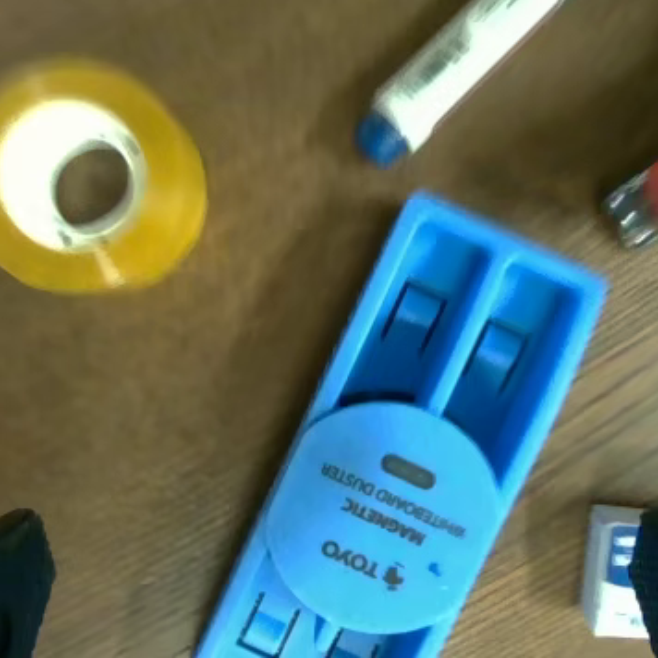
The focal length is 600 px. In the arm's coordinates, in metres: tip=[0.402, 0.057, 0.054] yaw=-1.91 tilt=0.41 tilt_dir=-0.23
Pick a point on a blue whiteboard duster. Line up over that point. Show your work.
Blue whiteboard duster: pixel (422, 457)
Going straight down, the gripper lands at: (352, 466)
Gap right in the picture ≈ 0.015 m
Gap up in the picture ≈ 0.002 m
Picture right, in the arm's axes = (cos(yaw), sin(yaw)) = (cos(-1.91), sin(-1.91)) = (-0.333, -0.943)
Picture up, in the arm's axes = (-sin(yaw), cos(yaw)) = (0.943, -0.333)
Move = gap right · picture right + gap up · picture up = 0.015 · (-0.333, -0.943) + 0.002 · (0.943, -0.333) = (-0.003, -0.015) m
New position = tip + move = (0.402, 0.057) + (-0.003, -0.015) = (0.399, 0.042) m
Length of the move = √((-0.003)² + (-0.015)²) = 0.015 m
Already lined up (within 0.02 m)? 0.015 < 0.02, so yes
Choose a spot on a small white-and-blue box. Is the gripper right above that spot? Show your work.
Small white-and-blue box: pixel (616, 599)
Going straight down, the gripper lands at: (352, 466)
Gap right in the picture ≈ 0.065 m
Gap up in the picture ≈ -0.037 m
Picture right, in the arm's axes = (cos(yaw), sin(yaw)) = (cos(-1.91), sin(-1.91)) = (-0.333, -0.943)
Picture up, in the arm's axes = (-sin(yaw), cos(yaw)) = (0.943, -0.333)
Move = gap right · picture right + gap up · picture up = 0.065 · (-0.333, -0.943) + (-0.037) · (0.943, -0.333) = (-0.057, -0.049) m
New position = tip + move = (0.402, 0.057) + (-0.057, -0.049) = (0.345, 0.008) m
Length of the move = √((-0.057)² + (-0.049)²) = 0.075 m
Lined up (within 0.02 m)? 0.075 ≥ 0.02, so no
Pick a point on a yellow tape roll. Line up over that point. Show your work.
Yellow tape roll: pixel (80, 178)
Going straight down, the gripper lands at: (352, 466)
Gap right in the picture ≈ -0.074 m
Gap up in the picture ≈ 0.069 m
Picture right, in the arm's axes = (cos(yaw), sin(yaw)) = (cos(-1.91), sin(-1.91)) = (-0.333, -0.943)
Picture up, in the arm's axes = (-sin(yaw), cos(yaw)) = (0.943, -0.333)
Move = gap right · picture right + gap up · picture up = -0.074 · (-0.333, -0.943) + 0.069 · (0.943, -0.333) = (0.090, 0.047) m
New position = tip + move = (0.402, 0.057) + (0.090, 0.047) = (0.492, 0.104) m
Length of the move = √(0.090² + 0.047²) = 0.102 m
Already lined up (within 0.02 m)? 0.102 ≥ 0.02, so no
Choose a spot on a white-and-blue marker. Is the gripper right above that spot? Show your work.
White-and-blue marker: pixel (468, 58)
Going straight down, the gripper lands at: (352, 466)
Gap right in the picture ≈ 0.026 m
Gap up in the picture ≈ 0.095 m
Picture right, in the arm's axes = (cos(yaw), sin(yaw)) = (cos(-1.91), sin(-1.91)) = (-0.333, -0.943)
Picture up, in the arm's axes = (-sin(yaw), cos(yaw)) = (0.943, -0.333)
Move = gap right · picture right + gap up · picture up = 0.026 · (-0.333, -0.943) + 0.095 · (0.943, -0.333) = (0.081, -0.056) m
New position = tip + move = (0.402, 0.057) + (0.081, -0.056) = (0.483, 0.001) m
Length of the move = √(0.081² + (-0.056)²) = 0.098 m
Lined up (within 0.02 m)? 0.098 ≥ 0.02, so no
